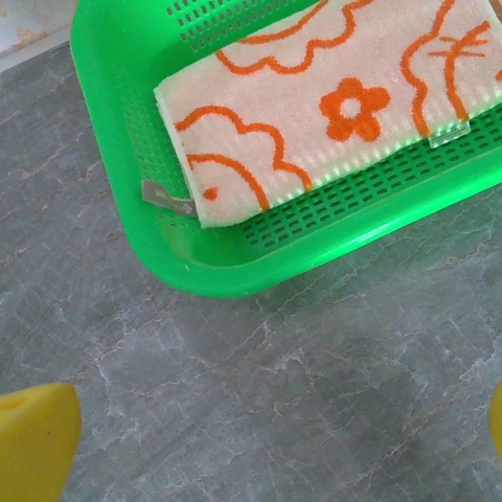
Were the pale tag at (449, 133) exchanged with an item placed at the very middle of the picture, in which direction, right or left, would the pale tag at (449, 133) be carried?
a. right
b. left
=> b. left
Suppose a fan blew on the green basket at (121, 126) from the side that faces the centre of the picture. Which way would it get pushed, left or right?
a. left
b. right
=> a. left
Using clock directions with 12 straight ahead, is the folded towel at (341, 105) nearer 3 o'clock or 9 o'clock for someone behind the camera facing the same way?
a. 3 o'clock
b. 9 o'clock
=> a. 3 o'clock
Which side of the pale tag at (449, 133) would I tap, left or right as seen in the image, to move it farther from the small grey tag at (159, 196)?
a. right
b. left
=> b. left
